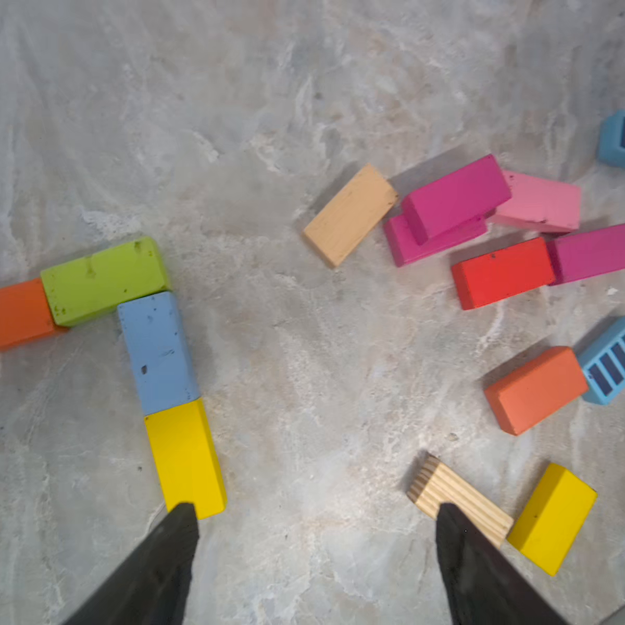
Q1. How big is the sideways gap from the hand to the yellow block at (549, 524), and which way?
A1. That's 14.7 centimeters to the right.

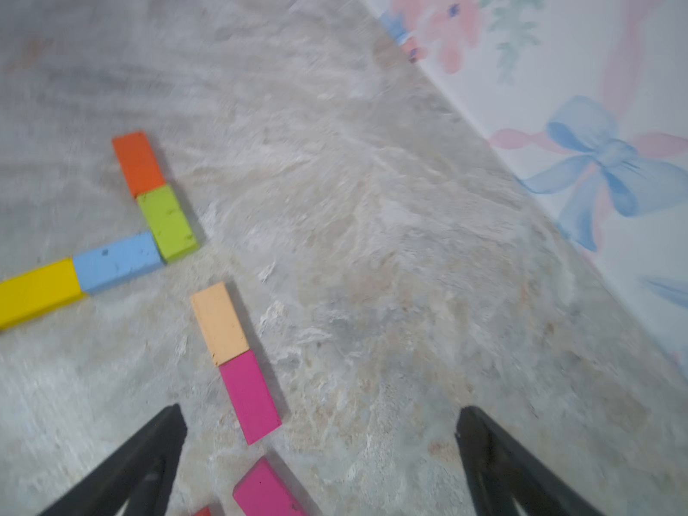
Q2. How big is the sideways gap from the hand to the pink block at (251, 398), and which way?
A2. That's 6.1 centimeters to the left.

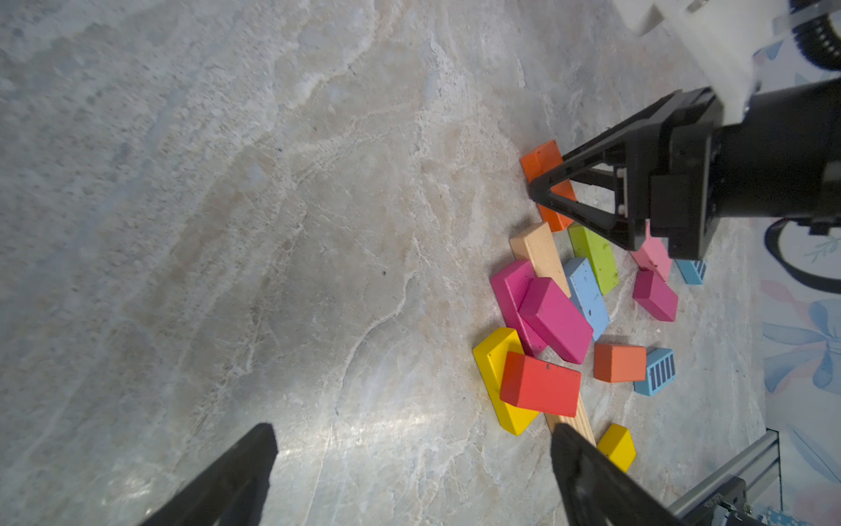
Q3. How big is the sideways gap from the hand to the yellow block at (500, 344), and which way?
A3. That's 5.6 centimeters to the right.

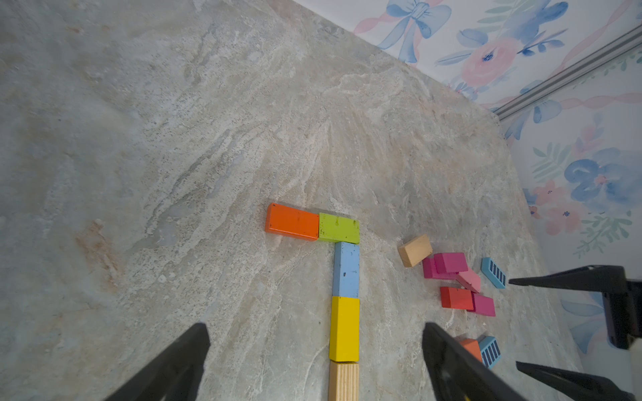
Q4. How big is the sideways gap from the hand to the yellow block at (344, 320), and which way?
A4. That's 3.2 centimeters to the right.

